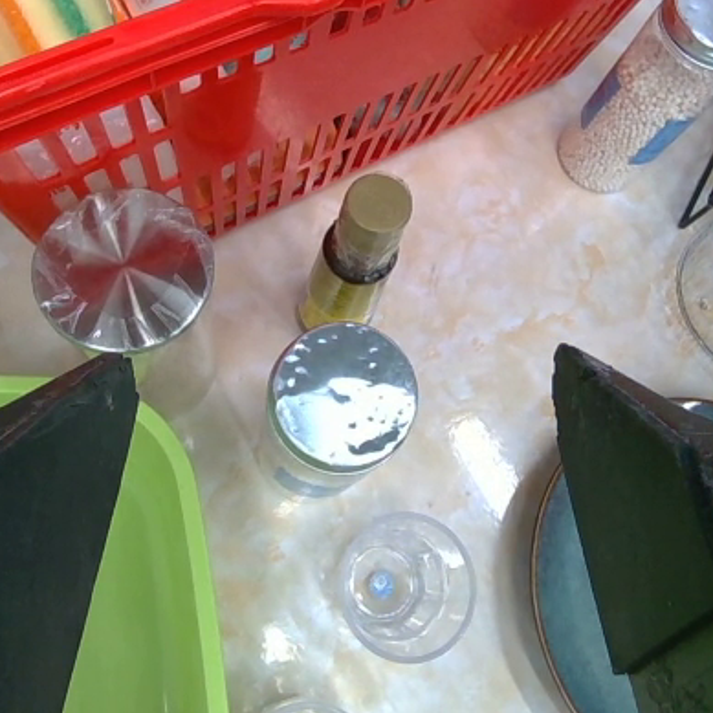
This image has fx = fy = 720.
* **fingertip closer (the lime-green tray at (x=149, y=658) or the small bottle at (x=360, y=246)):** small bottle
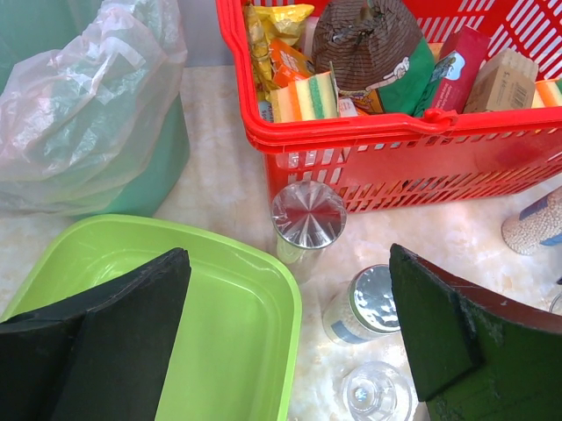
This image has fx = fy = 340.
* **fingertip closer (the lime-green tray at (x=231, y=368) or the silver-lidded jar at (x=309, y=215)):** silver-lidded jar
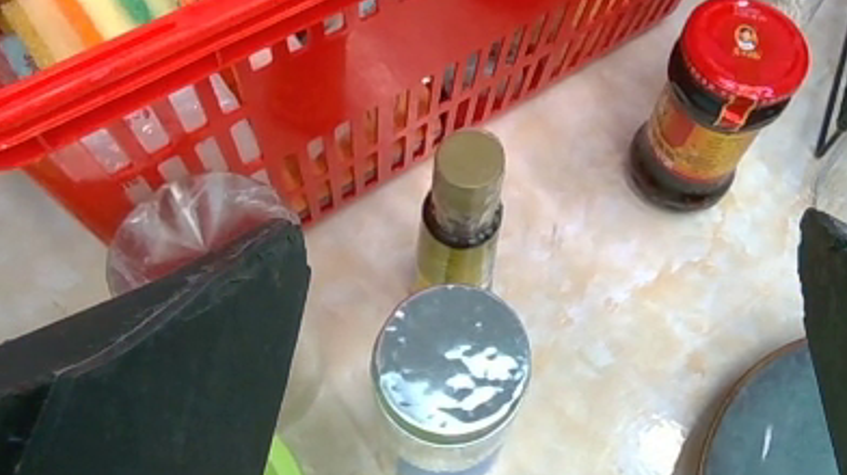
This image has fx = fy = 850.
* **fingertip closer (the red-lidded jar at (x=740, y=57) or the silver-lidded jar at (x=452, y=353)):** silver-lidded jar
